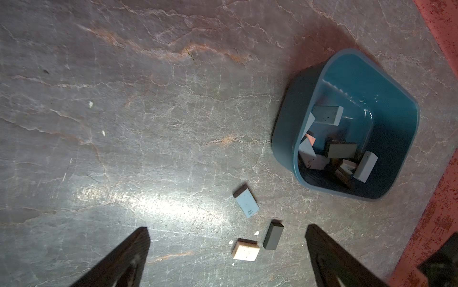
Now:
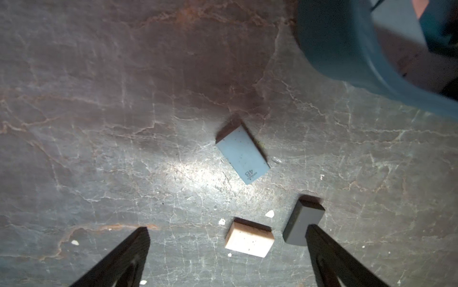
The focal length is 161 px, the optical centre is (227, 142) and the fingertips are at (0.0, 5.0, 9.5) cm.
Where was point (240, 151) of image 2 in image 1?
[246, 200]
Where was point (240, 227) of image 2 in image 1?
[242, 243]
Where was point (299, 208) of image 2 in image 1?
[272, 227]
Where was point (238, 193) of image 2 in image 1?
[241, 223]
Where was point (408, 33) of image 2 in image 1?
[309, 152]
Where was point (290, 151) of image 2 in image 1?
[267, 197]
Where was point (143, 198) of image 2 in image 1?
[187, 234]
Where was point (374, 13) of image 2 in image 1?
[299, 146]
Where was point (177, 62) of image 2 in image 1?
[219, 159]
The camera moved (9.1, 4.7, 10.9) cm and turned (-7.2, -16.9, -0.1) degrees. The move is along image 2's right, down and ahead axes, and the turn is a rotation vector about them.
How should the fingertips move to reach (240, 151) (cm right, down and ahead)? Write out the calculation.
Match in image 1: (246, 200)
Lens distortion: small
Without the rotation = (246, 200) rotated by (7.2, 16.9, 0.1) degrees = (296, 182)
Parallax in x = 296 − 240 = 56 px
Pixels from centre = 296 − 227 = 69 px
Depth = (focal length × move right − pixels from centre × move ahead) ÷ parallax = (161 × 9.1 − 69 × 10.9) ÷ 56 = (1465.1 − 752.1) ÷ 56 = 713 ÷ 56 = 12.7 cm
Right of the camera = (x − centre x) × depth ÷ focal length = (240 − 227) × 12.7 ÷ 161 = 1.0 cm
Down from the camera = (y − centre y) × depth ÷ focal length = (151 − 142) × 12.7 ÷ 161 = 0.7 cm
Offset = (right, down, depth) − fingertips = (1.0, 0.7, 12.7) − (0.0, 5.0, 9.5) = (1.0, -4.3, 3.2) cm
Would the fingertips close on that exact spot? no
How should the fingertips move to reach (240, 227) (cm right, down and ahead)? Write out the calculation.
Match in image 1: (242, 243)
Lens distortion: small
Without the rotation = (242, 243) rotated by (7.2, 16.9, 0.1) degrees = (290, 223)
Parallax in x = 290 − 240 = 50 px
Pixels from centre = 290 − 227 = 63 px
Depth = (focal length × move right − pixels from centre × move ahead) ÷ parallax = (161 × 9.1 − 63 × 10.9) ÷ 50 = (1465.1 − 686.7) ÷ 50 = 778.4 ÷ 50 = 15.6 cm
Right of the camera ≈ 1.3 cm
Down from the camera ≈ 7.7 cm
Offset = (right, down, depth) − fingertips = (1.3, 7.7, 15.6) − (0.0, 5.0, 9.5) = (1.3, 2.7, 6.1) cm
Would the fingertips close on that exact spot? no
